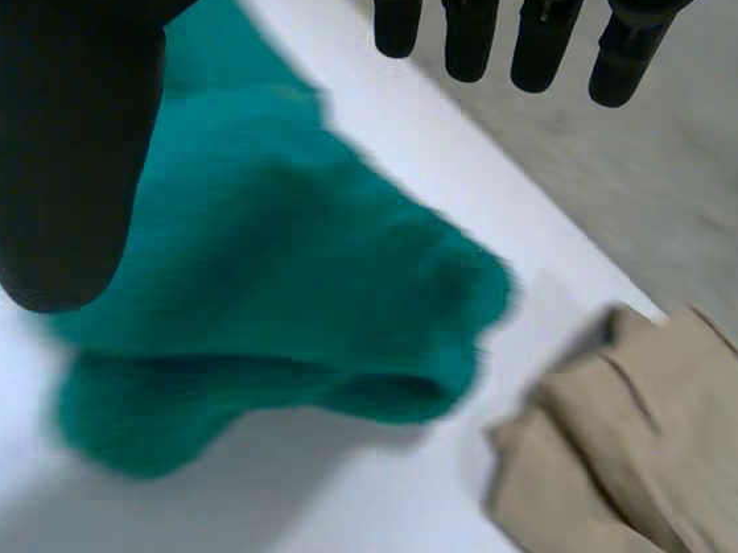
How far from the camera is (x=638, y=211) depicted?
609 mm

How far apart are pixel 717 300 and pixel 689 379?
323mm

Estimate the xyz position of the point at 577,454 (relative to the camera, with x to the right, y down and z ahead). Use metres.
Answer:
(0.120, 0.103, 0.301)

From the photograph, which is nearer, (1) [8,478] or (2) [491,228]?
(1) [8,478]

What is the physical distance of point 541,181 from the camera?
2.159ft

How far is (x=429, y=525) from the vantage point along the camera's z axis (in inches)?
9.49

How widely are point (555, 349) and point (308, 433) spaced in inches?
9.60

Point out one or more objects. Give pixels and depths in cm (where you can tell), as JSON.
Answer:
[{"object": "towel", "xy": [271, 296]}, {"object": "tan cloth", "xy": [654, 466], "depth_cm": 28.1}]

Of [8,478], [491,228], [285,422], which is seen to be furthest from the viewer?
[491,228]

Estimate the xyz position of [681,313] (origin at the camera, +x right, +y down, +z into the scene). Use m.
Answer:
(0.234, 0.028, 0.386)

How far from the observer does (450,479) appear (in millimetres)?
265

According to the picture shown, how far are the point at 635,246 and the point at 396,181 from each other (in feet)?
1.165

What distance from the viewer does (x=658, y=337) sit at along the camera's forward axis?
360 millimetres

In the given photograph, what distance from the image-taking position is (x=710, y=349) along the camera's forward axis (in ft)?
1.207

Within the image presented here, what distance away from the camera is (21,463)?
170 millimetres

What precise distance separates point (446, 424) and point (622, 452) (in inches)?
3.83

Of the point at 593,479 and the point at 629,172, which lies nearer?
the point at 593,479

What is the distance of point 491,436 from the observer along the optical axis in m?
0.299
